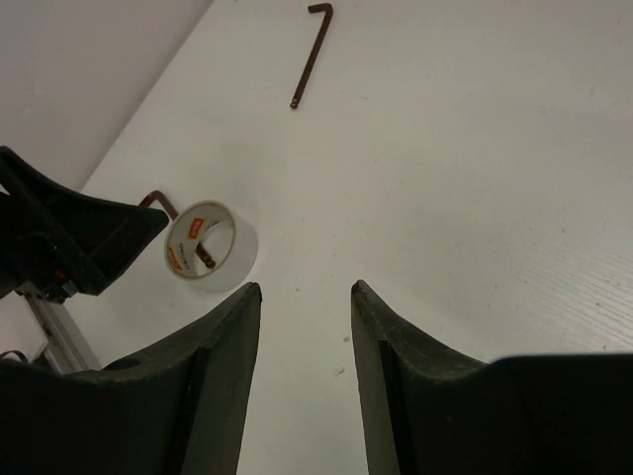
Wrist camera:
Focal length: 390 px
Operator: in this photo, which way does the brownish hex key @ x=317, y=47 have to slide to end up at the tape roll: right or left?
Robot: left
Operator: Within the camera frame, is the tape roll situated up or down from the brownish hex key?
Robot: down
